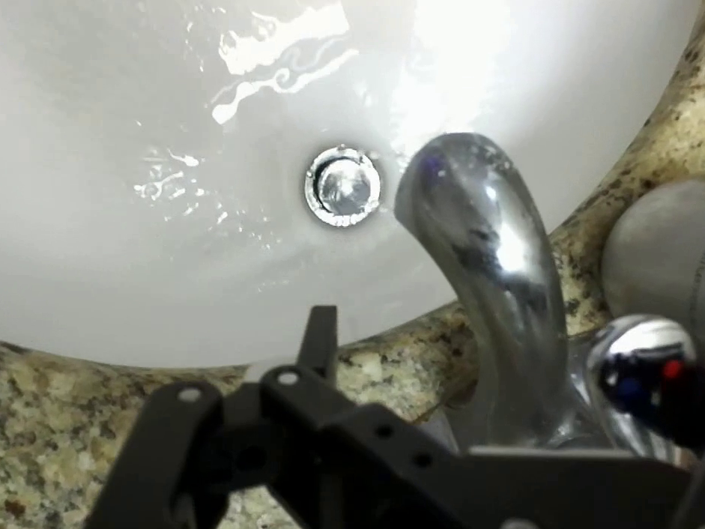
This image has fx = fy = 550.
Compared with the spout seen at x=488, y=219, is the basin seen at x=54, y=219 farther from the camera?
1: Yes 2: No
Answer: 1
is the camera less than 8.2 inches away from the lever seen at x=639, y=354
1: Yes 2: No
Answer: 1
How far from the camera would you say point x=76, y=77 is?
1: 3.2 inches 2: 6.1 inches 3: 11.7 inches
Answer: 3
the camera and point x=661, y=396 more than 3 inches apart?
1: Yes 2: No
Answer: 1
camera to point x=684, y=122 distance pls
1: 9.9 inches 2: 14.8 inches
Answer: 1
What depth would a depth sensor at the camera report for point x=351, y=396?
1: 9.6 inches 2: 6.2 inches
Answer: 1
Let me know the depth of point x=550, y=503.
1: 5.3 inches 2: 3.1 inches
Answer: 2
